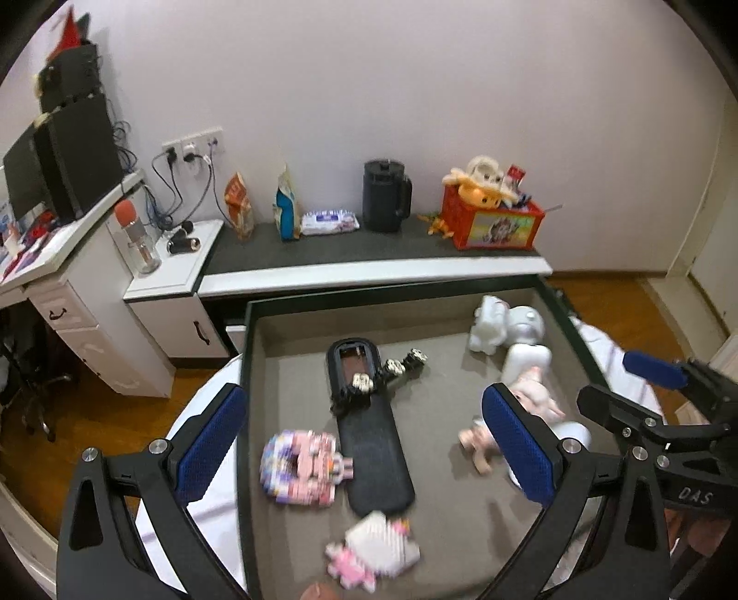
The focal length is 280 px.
(1) Give me the depth of the spot at pixel (x=506, y=514).
(a) 14 inches (b) 6 inches (c) 9 inches (d) 4 inches
Solution: (b) 6 inches
(2) What's the depth to the spot at pixel (x=342, y=300)?
(a) 9 inches (b) 20 inches (c) 2 inches (d) 4 inches
Solution: (a) 9 inches
(3) Need to know the nearer one: the spot at pixel (x=251, y=519) or the spot at pixel (x=407, y=97).
(a) the spot at pixel (x=407, y=97) (b) the spot at pixel (x=251, y=519)
Solution: (b) the spot at pixel (x=251, y=519)
(4) Which is at a greater distance from the camera, the spot at pixel (x=563, y=217) or the spot at pixel (x=282, y=472)?
(a) the spot at pixel (x=282, y=472) (b) the spot at pixel (x=563, y=217)
Solution: (b) the spot at pixel (x=563, y=217)
(5) Please determine how far apart the spot at pixel (x=181, y=372) and the spot at pixel (x=506, y=514) are.
(a) 48 inches (b) 81 inches
Solution: (a) 48 inches
(6) Distance of the spot at pixel (x=181, y=372) from the lens?
(a) 27 inches (b) 19 inches (c) 13 inches (d) 39 inches
Solution: (d) 39 inches
